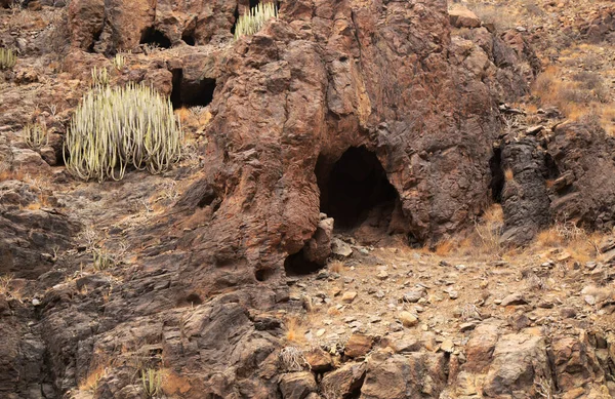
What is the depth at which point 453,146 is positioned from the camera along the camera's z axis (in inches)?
472

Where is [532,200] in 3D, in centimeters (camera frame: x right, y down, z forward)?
(372, 2, 1138)

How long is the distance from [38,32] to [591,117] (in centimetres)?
1312

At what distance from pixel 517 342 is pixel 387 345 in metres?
1.43

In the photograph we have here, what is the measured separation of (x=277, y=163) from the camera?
991 cm

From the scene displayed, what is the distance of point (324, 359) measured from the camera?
26.1 ft

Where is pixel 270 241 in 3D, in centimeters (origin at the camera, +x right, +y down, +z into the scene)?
(-51, 58, 945)

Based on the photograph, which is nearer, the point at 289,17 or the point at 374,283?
the point at 374,283

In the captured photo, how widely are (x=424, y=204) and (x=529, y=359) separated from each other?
4.45 m

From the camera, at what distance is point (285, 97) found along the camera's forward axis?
10.5 m

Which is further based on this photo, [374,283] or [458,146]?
[458,146]

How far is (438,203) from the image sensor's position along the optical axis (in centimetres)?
1151

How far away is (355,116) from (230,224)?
10.3 feet

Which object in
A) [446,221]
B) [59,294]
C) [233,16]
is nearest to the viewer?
[59,294]

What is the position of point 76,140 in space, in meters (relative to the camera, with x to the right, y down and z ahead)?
(-4.33, -1.11, 12.88)

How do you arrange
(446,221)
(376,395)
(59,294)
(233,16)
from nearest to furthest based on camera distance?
(376,395) < (59,294) < (446,221) < (233,16)

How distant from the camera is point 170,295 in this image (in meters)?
9.11

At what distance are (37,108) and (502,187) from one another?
360 inches

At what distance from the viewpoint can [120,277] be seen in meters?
9.61

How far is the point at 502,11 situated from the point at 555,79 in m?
6.07

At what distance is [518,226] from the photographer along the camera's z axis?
11.2 metres

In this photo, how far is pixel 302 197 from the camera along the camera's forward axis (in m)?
9.94

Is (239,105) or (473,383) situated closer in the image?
(473,383)
